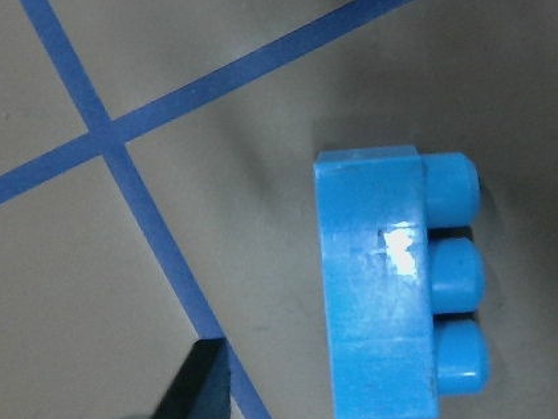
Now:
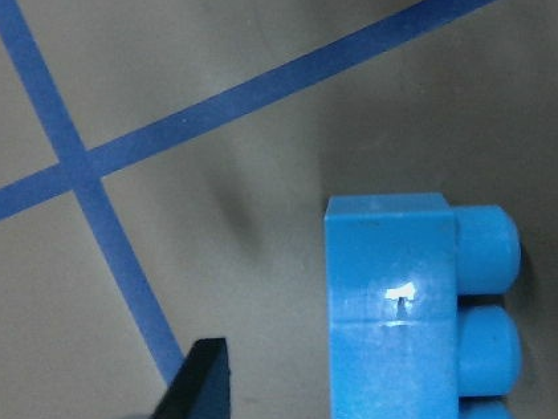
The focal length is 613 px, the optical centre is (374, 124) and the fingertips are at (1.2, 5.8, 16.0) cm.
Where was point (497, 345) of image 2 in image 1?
[464, 269]
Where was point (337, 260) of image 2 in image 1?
[324, 201]
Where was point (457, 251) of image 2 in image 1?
[426, 190]
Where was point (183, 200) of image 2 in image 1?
[196, 160]
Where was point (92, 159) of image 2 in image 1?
[116, 128]
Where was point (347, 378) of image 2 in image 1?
[338, 298]
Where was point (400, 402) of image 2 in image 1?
[384, 317]
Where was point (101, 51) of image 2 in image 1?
[120, 33]
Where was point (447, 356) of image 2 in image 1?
[421, 278]
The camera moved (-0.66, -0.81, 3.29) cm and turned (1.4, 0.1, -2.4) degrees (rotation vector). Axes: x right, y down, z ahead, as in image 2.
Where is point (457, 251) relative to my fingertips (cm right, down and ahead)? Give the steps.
Same point in image 1: (426, 190)
Lens distortion: small
Without the rotation = (426, 190) rotated by (-1.4, -0.1, 2.4) degrees = (422, 207)
Parallax in y = 207 - 251 = -44 px
Pixels from centre = 207 - 124 = 83 px
Depth = (focal length * move down - pixels from centre * move ahead) / parallax = (613 * (-0.81) - 83 * 3.29) / (-44) = (-496.53 - 273.07) / (-44) = -769.6 / (-44) = 17.5 cm
Right of the camera = (x - centre x) * depth / focal length = (457 - 374) * 17.5 / 613 = 2.4 cm
Down from the camera = (y - centre y) * depth / focal length = (251 - 124) * 17.5 / 613 = 3.6 cm
From the fingertips = (right, down, depth) - fingertips = (2.4, 3.6, 17.5) - (1.2, 5.8, 16.0) = (1.2, -2.2, 1.5) cm
Would closing now pinch that exact spot? no
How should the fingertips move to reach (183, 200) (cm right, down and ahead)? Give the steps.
Same point in image 1: (196, 160)
Lens distortion: small
Without the rotation = (196, 160) rotated by (-1.4, -0.1, 2.4) degrees = (193, 168)
Parallax in y = 168 - 200 = -32 px
Pixels from centre = 168 - 124 = 44 px
Depth = (focal length * move down - pixels from centre * move ahead) / parallax = (613 * (-0.81) - 44 * 3.29) / (-32) = (-496.53 - 144.76) / (-32) = -641.29 / (-32) = 20.0 cm
Right of the camera = (x - centre x) * depth / focal length = (183 - 374) * 20.0 / 613 = -6.2 cm
Down from the camera = (y - centre y) * depth / focal length = (200 - 124) * 20.0 / 613 = 2.5 cm
From the fingertips = (right, down, depth) - fingertips = (-6.2, 2.5, 20.0) - (1.2, 5.8, 16.0) = (-7.4, -3.3, 4.0) cm
Would closing now pinch that exact spot? no
